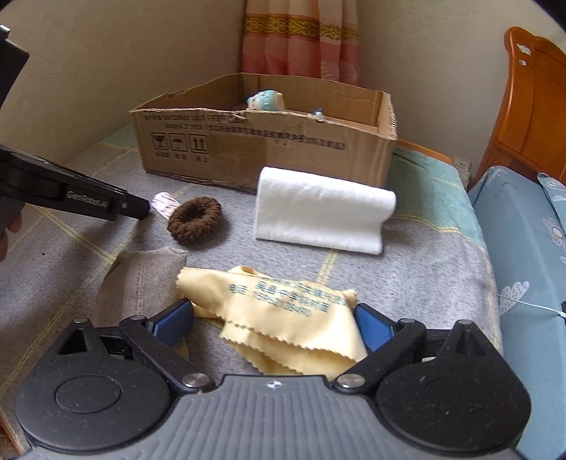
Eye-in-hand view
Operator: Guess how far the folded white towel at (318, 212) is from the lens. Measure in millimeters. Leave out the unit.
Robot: 180
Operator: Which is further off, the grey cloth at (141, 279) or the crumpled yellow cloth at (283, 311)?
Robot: grey cloth
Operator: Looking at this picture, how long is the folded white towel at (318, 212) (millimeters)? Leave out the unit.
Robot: 95
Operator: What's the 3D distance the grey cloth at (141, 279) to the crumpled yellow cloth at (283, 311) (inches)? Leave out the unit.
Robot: 3.8
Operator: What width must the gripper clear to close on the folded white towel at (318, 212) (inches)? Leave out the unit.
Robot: 2.0
